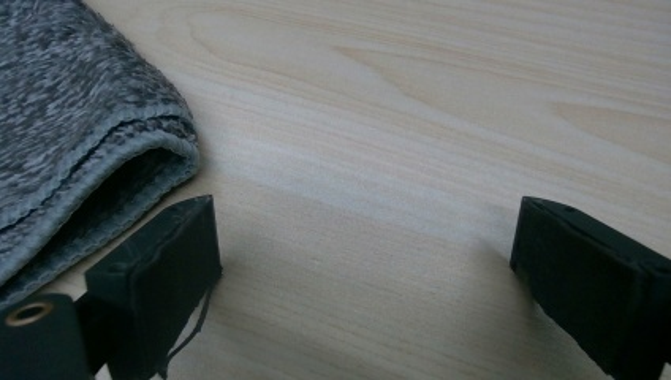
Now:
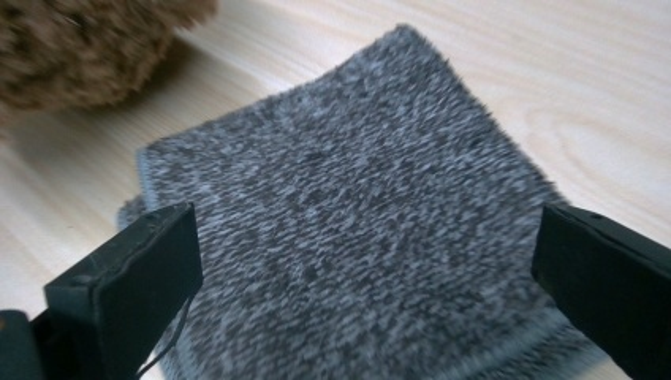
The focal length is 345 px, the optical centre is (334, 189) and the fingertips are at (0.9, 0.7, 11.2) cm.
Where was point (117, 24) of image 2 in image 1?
out of view
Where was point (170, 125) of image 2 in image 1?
out of view
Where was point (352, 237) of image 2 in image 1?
out of view
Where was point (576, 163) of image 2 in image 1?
[201, 43]
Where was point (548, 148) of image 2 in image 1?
[176, 36]
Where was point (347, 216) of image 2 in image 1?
out of view
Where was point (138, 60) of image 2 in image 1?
out of view
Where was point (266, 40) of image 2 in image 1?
out of view
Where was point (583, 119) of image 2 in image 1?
[215, 7]
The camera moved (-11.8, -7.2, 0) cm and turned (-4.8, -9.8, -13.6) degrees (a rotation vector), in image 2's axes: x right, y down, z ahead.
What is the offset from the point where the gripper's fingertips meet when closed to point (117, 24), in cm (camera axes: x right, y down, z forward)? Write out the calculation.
Same point in image 1: out of view, so can't triangulate
Depth ≈ 12.0 cm
Right of the camera = (x − centre x) × depth / focal length = (117 − 334) × 12.0 / 345 = -7.5 cm
Down from the camera = (y − centre y) × depth / focal length = (24 − 189) × 12.0 / 345 = -5.7 cm
Offset = (right, down, depth) − fingertips = (-7.5, -5.7, 12.0) − (0.9, 0.7, 11.2) = (-8.4, -6.4, 0.8) cm
Between the fingers? no
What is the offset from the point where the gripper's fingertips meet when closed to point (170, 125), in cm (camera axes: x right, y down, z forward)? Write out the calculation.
Same point in image 1: out of view, so can't triangulate
Depth ≈ 16.6 cm
Right of the camera = (x − centre x) × depth / focal length = (170 − 334) × 16.6 / 345 = -7.9 cm
Down from the camera = (y − centre y) × depth / focal length = (125 − 189) × 16.6 / 345 = -3.1 cm
Offset = (right, down, depth) − fingertips = (-7.9, -3.1, 16.6) − (0.9, 0.7, 11.2) = (-8.8, -3.8, 5.4) cm
Between the fingers? no
